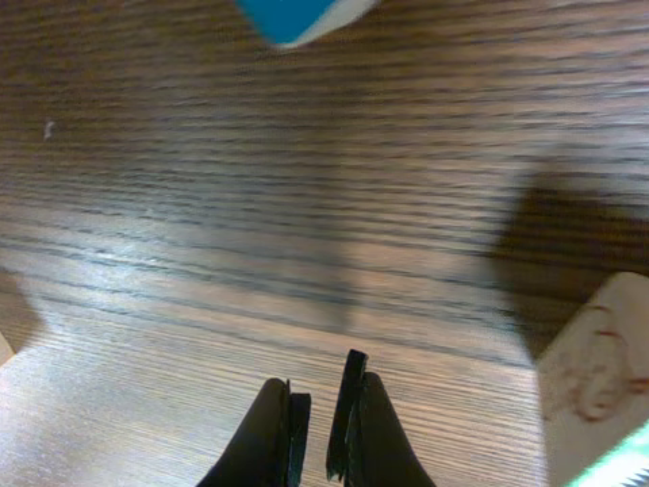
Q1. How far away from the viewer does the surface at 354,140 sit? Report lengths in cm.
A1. 8.2 cm.

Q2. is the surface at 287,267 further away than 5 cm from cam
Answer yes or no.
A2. Yes.

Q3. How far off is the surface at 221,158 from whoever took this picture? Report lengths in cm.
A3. 9.2 cm.

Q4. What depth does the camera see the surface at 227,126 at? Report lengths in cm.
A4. 8.8 cm.

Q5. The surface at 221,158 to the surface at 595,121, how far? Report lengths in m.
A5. 0.067 m.

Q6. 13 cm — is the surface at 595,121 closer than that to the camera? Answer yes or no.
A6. Yes.

